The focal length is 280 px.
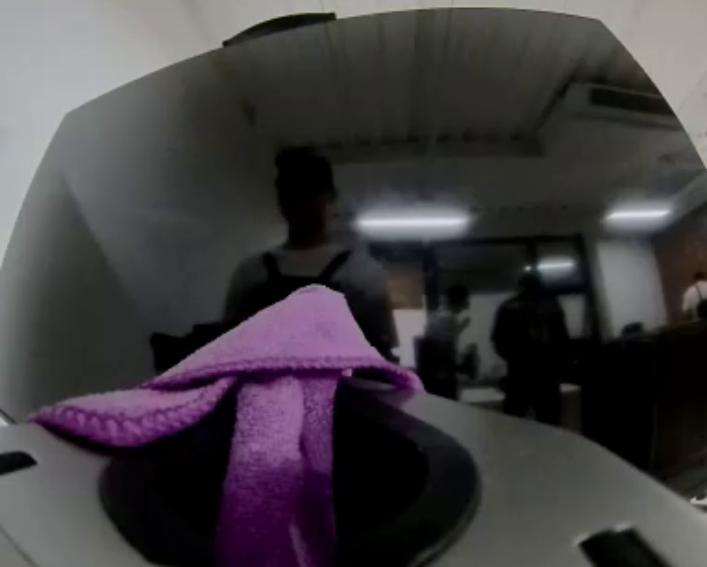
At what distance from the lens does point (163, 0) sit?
70.3 cm

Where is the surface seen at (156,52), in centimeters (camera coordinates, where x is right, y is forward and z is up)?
(-84.0, 76.4, 99.5)

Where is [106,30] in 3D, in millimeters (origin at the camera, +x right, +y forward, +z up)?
(-860, 491, 882)

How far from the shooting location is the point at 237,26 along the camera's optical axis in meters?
1.180

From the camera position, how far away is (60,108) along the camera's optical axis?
434 millimetres

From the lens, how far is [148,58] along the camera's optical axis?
2.397 ft

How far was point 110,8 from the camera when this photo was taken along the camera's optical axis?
464 millimetres

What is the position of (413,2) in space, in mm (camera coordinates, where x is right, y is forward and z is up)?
(449, 1169, 1610)

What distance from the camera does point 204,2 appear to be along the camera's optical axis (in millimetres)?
967

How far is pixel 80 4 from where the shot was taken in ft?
1.146

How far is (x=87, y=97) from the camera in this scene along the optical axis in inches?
20.35

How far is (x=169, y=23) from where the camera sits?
786 millimetres
